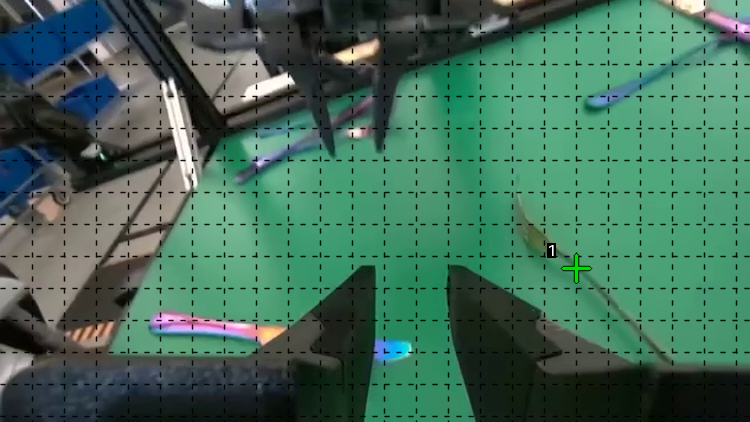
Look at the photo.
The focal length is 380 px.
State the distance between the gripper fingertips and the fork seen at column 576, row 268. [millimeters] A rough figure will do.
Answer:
The gap is 169 mm.
